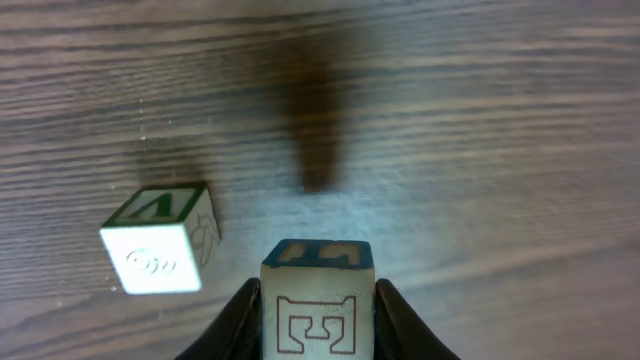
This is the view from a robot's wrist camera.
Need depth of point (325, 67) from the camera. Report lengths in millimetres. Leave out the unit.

116

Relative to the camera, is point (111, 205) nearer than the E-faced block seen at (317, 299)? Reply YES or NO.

NO

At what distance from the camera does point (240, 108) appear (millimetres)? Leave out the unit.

122

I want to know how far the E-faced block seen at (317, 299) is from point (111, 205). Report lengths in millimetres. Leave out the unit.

108

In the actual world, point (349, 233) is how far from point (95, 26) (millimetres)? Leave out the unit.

124

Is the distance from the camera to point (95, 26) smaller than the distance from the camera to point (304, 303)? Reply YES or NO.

NO

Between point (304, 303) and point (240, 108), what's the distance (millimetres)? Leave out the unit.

75

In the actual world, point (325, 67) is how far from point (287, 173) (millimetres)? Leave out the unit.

44

